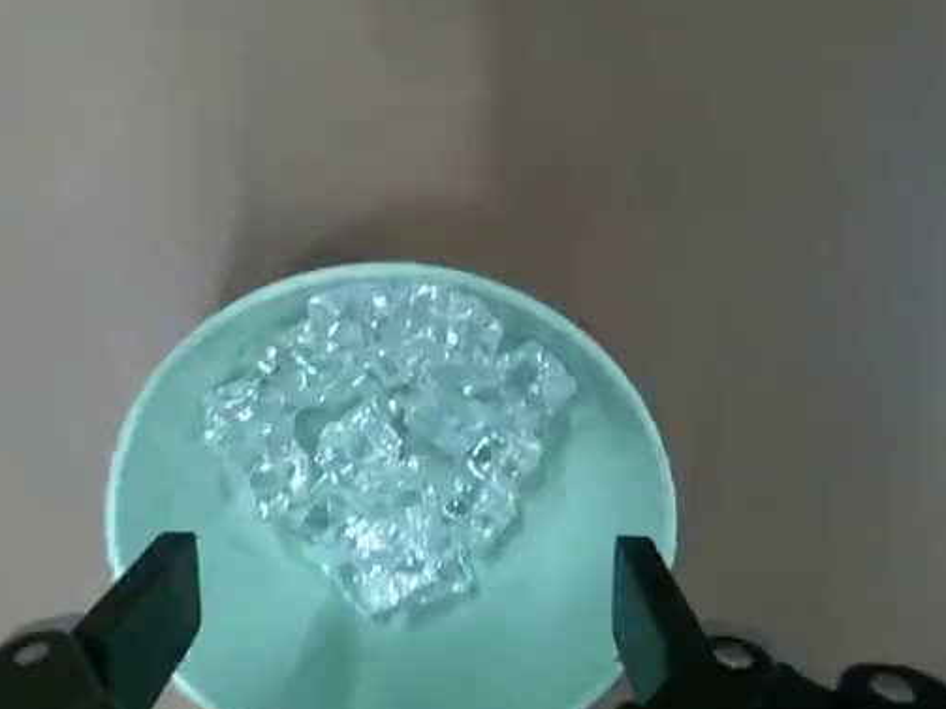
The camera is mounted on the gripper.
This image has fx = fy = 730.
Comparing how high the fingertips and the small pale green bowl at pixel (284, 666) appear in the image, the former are higher.
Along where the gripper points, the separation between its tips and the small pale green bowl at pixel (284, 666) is 4 cm.
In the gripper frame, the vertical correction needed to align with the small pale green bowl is 5 cm down.
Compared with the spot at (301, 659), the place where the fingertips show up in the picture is higher.
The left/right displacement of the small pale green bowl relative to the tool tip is 4 cm left.
